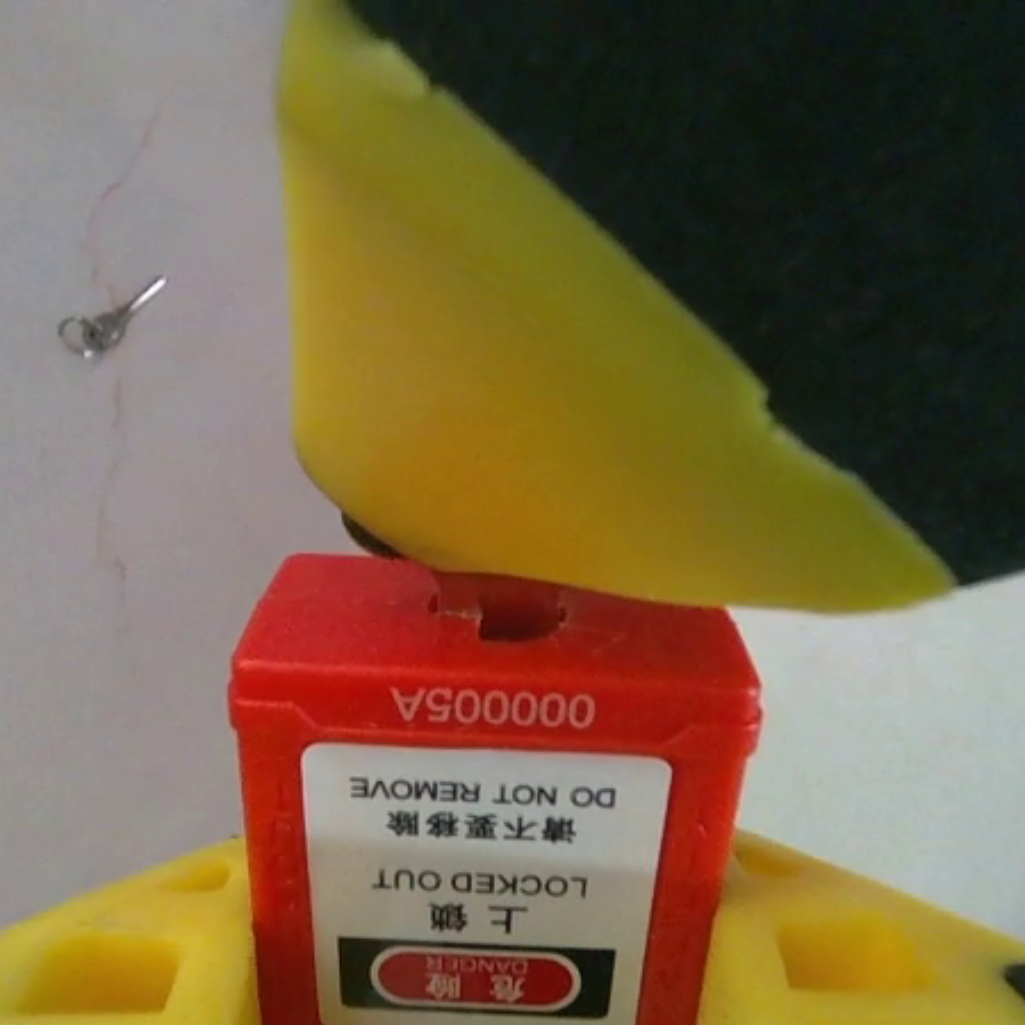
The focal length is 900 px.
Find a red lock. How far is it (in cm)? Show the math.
Location: (490, 768)
Endpoints: (246, 817), (728, 843)
Apparent span = sqrt((728 - 246)^2 + (843 - 817)^2) = 483 px
True span ≈ 3.7 cm
Distance = focal length * true span / apparent span = 900 * 3.7 / 483 = 6.9 cm
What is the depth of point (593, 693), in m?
0.06
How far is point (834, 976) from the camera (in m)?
0.07
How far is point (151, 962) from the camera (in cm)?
7.2
